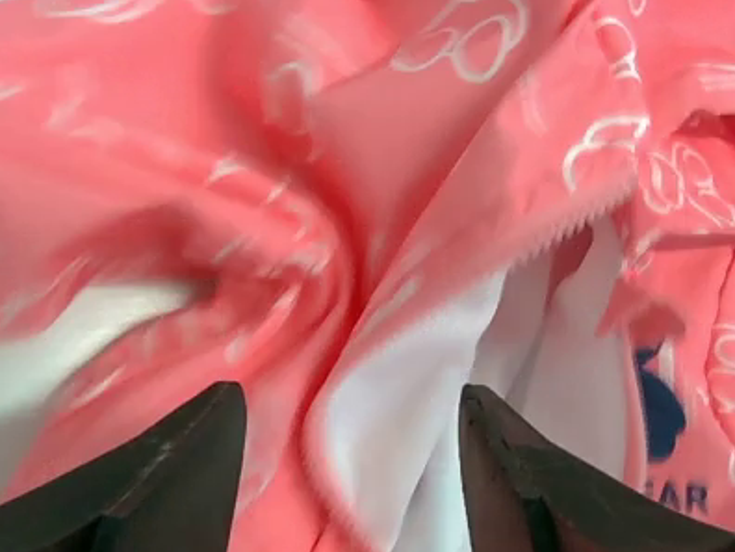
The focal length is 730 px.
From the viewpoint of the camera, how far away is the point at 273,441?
0.22 m

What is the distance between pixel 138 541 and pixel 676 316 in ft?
0.92

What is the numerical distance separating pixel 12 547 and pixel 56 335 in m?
0.17

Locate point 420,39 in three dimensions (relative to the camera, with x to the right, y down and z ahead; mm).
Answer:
(17, -73, 231)

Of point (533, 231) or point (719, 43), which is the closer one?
point (533, 231)

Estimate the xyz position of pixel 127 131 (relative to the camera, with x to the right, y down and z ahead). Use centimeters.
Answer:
(-7.2, -4.3, 21.9)

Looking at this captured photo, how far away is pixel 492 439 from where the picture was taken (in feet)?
0.35

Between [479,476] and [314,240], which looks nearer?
[479,476]

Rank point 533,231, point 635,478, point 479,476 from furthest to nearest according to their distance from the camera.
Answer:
point 635,478, point 533,231, point 479,476

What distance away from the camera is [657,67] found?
0.27m

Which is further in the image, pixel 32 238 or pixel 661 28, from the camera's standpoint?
pixel 661 28

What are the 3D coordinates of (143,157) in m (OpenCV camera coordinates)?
(-0.067, -0.035, 0.219)

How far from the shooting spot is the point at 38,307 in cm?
21.2

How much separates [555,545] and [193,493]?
5.9 cm

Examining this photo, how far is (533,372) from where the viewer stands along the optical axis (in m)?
0.28

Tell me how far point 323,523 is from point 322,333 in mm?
62

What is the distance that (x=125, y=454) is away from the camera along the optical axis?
102 millimetres

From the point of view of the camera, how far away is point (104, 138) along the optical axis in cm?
21.4

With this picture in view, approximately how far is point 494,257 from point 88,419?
0.13 m

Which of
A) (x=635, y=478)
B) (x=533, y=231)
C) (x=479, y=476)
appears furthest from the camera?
(x=635, y=478)

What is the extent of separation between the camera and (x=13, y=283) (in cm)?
20.5

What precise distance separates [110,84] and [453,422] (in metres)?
0.16

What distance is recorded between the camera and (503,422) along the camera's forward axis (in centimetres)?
11.4
